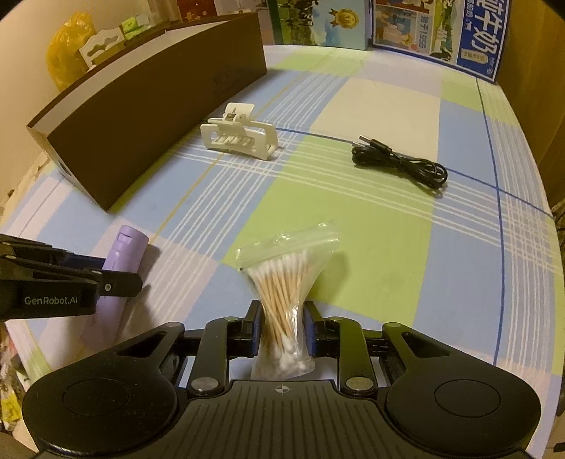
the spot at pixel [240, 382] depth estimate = 58 millimetres
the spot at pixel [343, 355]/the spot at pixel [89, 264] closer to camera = the spot at pixel [343, 355]
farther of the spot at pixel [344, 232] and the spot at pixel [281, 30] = the spot at pixel [281, 30]
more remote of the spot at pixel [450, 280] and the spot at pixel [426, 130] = the spot at pixel [426, 130]
